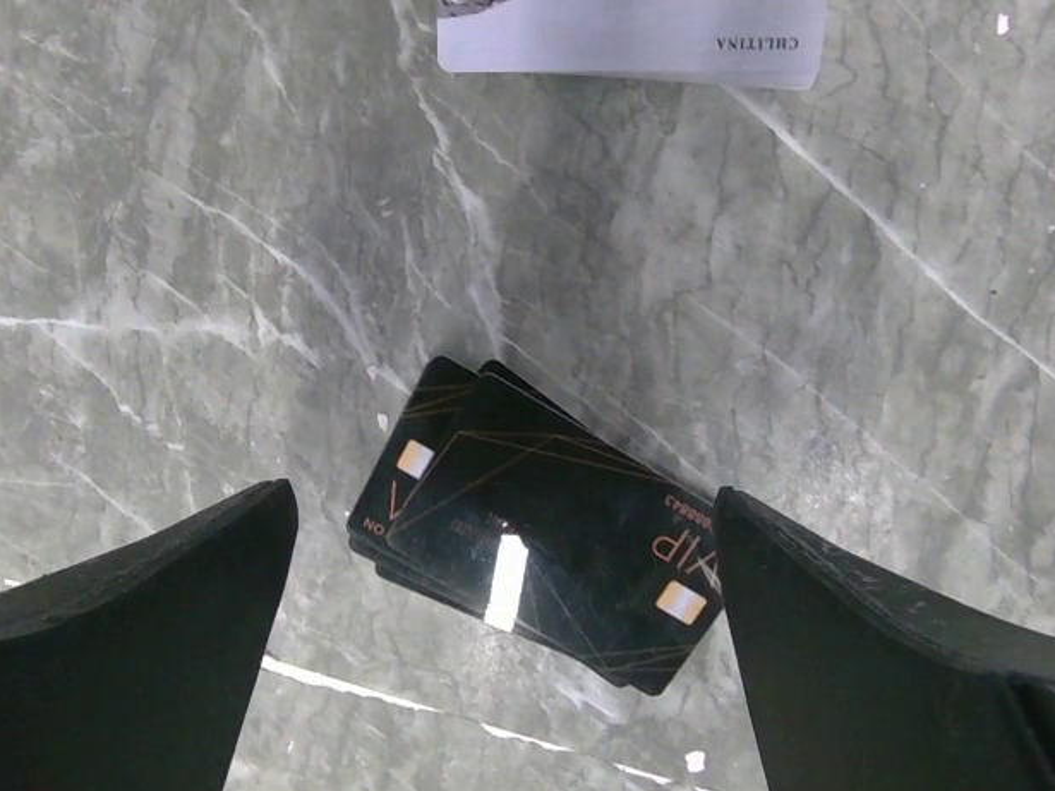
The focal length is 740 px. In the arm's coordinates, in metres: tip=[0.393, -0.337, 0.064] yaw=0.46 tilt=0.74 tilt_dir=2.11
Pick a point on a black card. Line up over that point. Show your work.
Black card: at (536, 501)
Spot straight below the gripper: (520, 460)
Offset right in the image ≈ 0.004 m
Offset up in the image ≈ -0.011 m
Image right, in the arm's axes = (cos(yaw), sin(yaw)) = (cos(0.46), sin(0.46)) = (0.896, 0.444)
Image up, in the arm's axes = (-sin(yaw), cos(yaw)) = (-0.444, 0.896)
Move = offset right * image right + offset up * image up = 0.004 * (0.896, 0.444) + (-0.011) * (-0.444, 0.896) = (0.008, -0.008) m
Target = tip + move = (0.393, -0.337) + (0.008, -0.008) = (0.401, -0.345) m
Distance to move = sqrt(0.008^2 + (-0.008)^2) = 0.011 m
Already lined up (within 0.02 m)? 0.011 < 0.02, so yes
